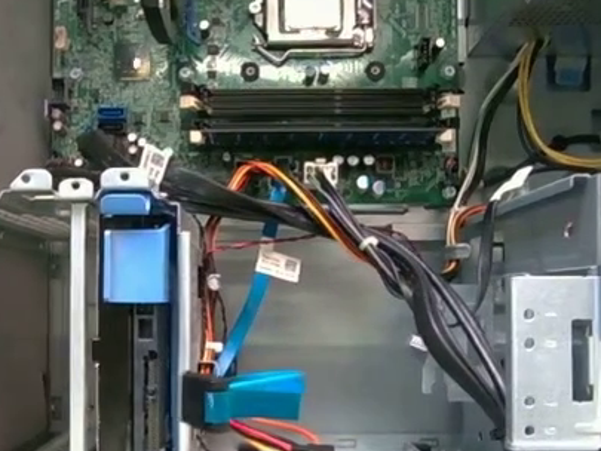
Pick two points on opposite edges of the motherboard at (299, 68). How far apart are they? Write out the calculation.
Real size ≈ 24.2 cm
Edges: (54, 68), (459, 68)
Size in pixels = 459 − 54 = 405 px
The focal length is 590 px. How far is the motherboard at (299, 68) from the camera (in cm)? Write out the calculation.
Distance = focal length × real size / size in pixels = 590 × 24.2 / 405 = 35.3 cm
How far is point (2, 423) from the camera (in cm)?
28.2
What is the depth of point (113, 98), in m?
0.353
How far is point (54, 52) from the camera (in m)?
0.354
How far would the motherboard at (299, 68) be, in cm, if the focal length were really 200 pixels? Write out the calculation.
Distance = focal length × real size / size in pixels = 200 × 24.2 / 405 = 12.0 cm
